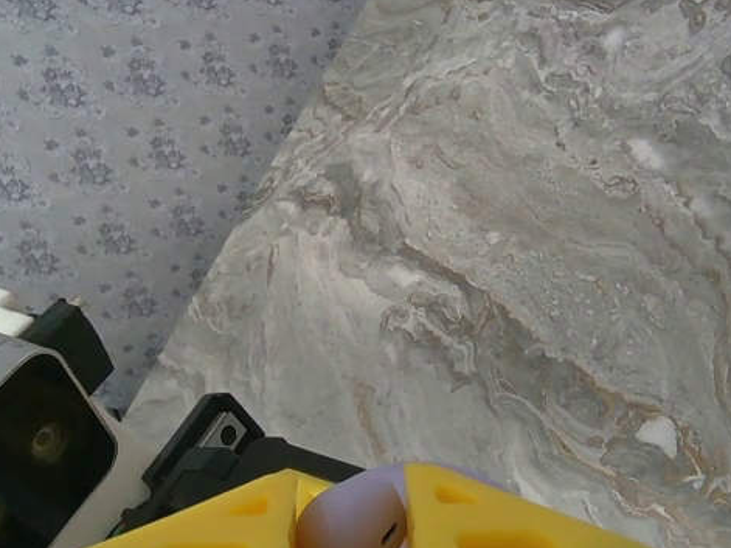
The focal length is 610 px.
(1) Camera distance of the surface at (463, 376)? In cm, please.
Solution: 41.6 cm.
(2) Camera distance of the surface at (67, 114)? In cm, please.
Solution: 62.8 cm.
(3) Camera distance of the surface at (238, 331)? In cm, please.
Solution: 62.0 cm.
